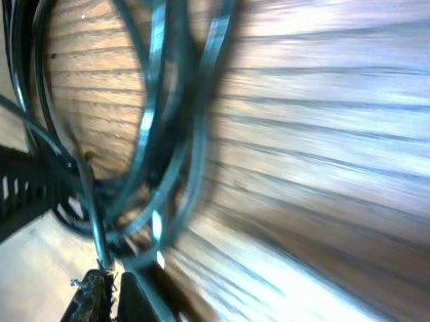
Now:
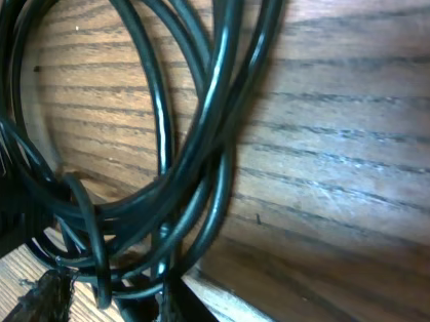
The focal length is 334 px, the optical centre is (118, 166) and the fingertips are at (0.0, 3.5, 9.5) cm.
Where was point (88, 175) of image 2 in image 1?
[101, 151]
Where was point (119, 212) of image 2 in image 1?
[114, 187]
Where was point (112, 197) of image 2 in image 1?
[116, 171]
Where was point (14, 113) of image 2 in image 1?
[36, 97]
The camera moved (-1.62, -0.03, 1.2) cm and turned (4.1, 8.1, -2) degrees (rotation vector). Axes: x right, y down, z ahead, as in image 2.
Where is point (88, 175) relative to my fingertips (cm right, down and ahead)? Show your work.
In image 1: (101, 151)
Lens distortion: small
Without the rotation = (101, 151) rotated by (-4.1, -8.1, 2) degrees = (53, 173)
Disparity in x = 53 − 88 = -35 px
Pixels from centre = 53 − 118 = -65 px
Depth = (focal length × move right − pixels from centre × move ahead) ÷ disparity = (334 × (-1.62) − (-65) × 1.2) ÷ (-35) = (-541.08 − (-78)) ÷ (-35) = -463.08 ÷ (-35) = 13.2 cm
Right of the camera = (x − centre x) × depth ÷ focal length = (88 − 118) × 13.2 ÷ 334 = -1.2 cm
Down from the camera = (y − centre y) × depth ÷ focal length = (175 − 166) × 13.2 ÷ 334 = 0.4 cm
Offset = (right, down, depth) − fingertips = (-1.2, 0.4, 13.2) − (0.0, 3.5, 9.5) = (-1.2, -3.1, 3.7) cm
If I closed now, would that point be between the fingertips? no
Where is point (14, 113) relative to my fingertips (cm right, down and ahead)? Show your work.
In image 1: (36, 97)
Lens distortion: small
Without the rotation = (36, 97) rotated by (-4.1, -8.1, 2) degrees = (-13, 115)
Disparity in x = -13 − 14 = -27 px
Pixels from centre = -13 − 118 = -131 px
Depth = (focal length × move right − pixels from centre × move ahead) ÷ disparity = (334 × (-1.62) − (-131) × 1.2) ÷ (-27) = (-541.08 − (-157.2)) ÷ (-27) = -383.88 ÷ (-27) = 14.2 cm
Right of the camera = (x − centre x) × depth ÷ focal length = (14 − 118) × 14.2 ÷ 334 = -4.4 cm
Down from the camera = (y − centre y) × depth ÷ focal length = (113 − 166) × 14.2 ÷ 334 = -2.3 cm
Offset = (right, down, depth) − fingertips = (-4.4, -2.3, 14.2) − (0.0, 3.5, 9.5) = (-4.4, -5.8, 4.7) cm
If I closed now, would that point be between the fingertips? no
